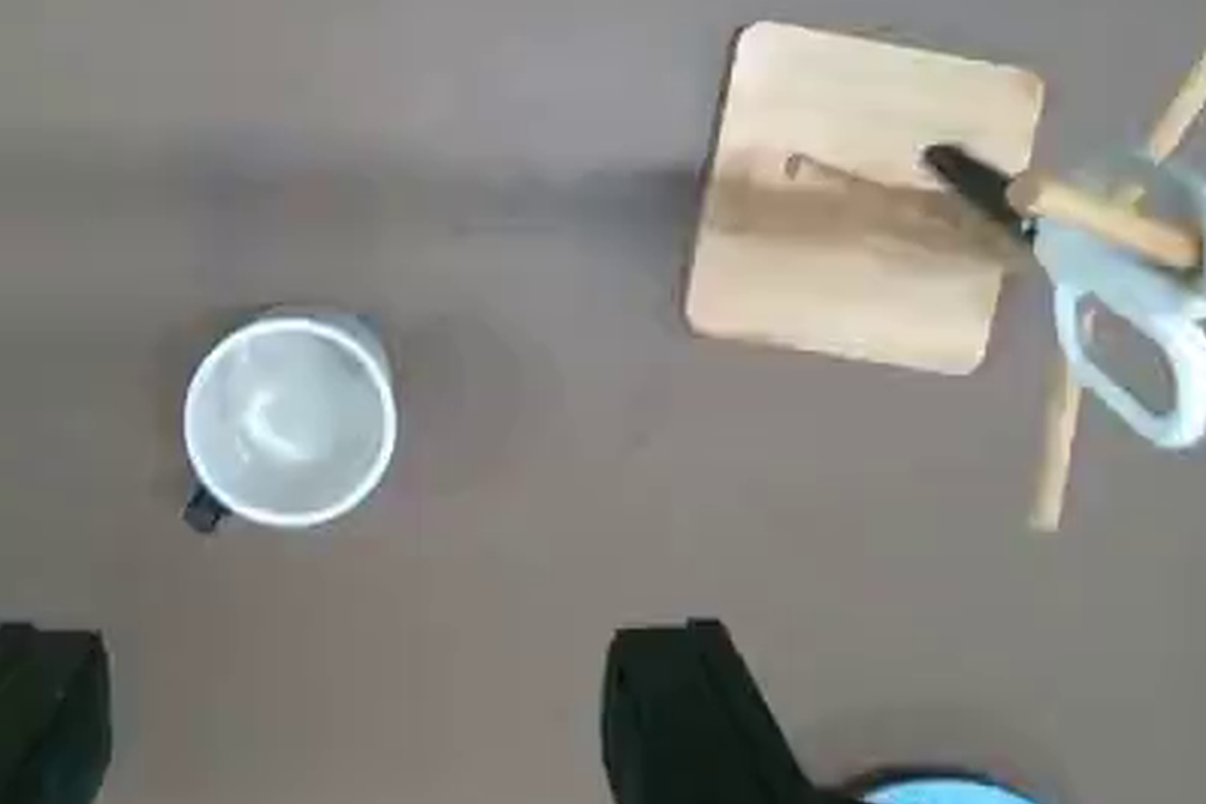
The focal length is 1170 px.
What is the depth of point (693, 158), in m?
0.604
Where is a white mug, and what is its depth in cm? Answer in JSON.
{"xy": [291, 400], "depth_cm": 60.3}
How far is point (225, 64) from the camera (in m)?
0.596
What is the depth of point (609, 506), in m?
0.626
